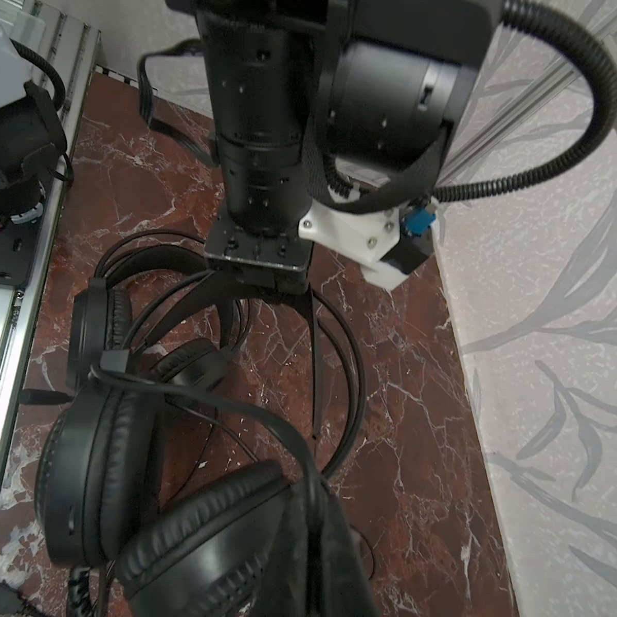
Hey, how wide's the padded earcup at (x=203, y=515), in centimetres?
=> Looks like 2.2 cm.
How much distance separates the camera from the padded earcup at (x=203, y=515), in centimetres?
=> Maybe 17.7 cm.
